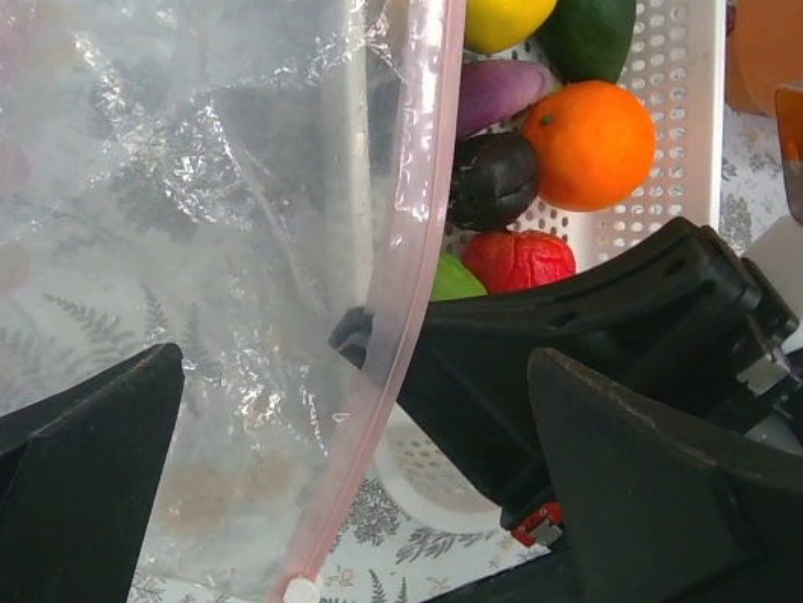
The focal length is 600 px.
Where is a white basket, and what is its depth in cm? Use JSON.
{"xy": [676, 64], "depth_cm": 35.3}
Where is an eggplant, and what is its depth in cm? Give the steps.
Location: (494, 164)
Opposite edges: (489, 230), (500, 134)
Size in the image = sqrt((500 - 489)^2 + (230 - 134)^2) = 97 px
Actual size: about 5.3 cm
Distance = focal length * actual size / size in the image = 600 * 5.3 / 97 = 32.8 cm
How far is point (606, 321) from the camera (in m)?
0.16
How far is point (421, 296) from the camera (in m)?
0.19
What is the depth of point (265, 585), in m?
0.34
